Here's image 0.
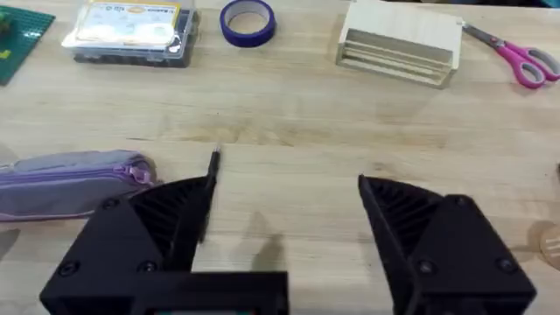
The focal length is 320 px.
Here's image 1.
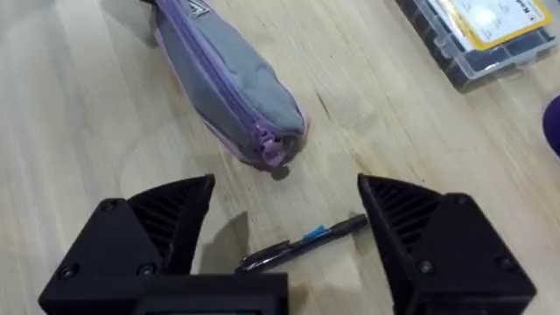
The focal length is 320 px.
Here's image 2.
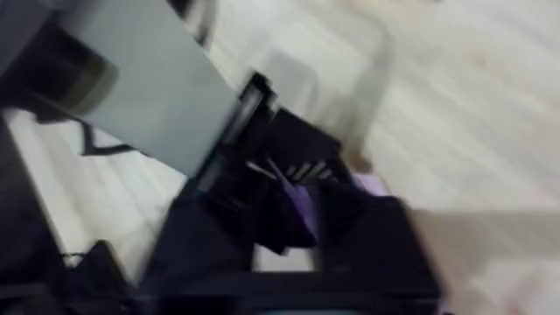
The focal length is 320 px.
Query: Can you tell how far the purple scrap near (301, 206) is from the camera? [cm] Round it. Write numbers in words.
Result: Twenty-one centimetres.
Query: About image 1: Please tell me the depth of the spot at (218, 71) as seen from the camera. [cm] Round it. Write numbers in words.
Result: Twenty-four centimetres.
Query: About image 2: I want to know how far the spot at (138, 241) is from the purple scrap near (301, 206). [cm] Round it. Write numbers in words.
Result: Twenty-nine centimetres.
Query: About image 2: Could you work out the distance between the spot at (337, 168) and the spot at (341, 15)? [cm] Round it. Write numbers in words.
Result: Twenty-one centimetres.
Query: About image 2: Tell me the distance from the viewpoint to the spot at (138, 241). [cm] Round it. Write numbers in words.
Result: Forty-one centimetres.
